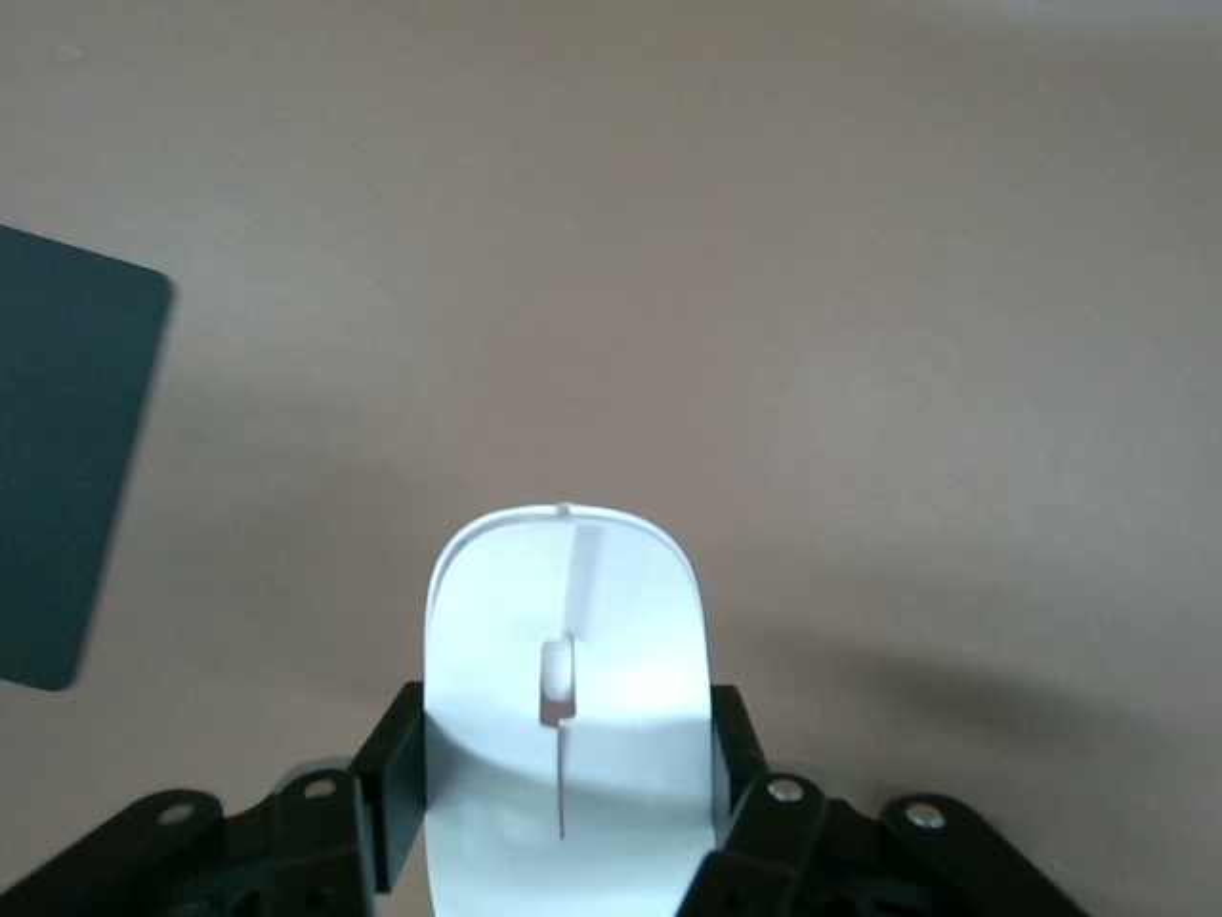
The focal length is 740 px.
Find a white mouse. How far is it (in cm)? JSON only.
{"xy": [566, 654], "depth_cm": 13.3}
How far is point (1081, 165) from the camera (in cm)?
35.3
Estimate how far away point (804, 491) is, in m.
0.36
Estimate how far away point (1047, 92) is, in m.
0.35
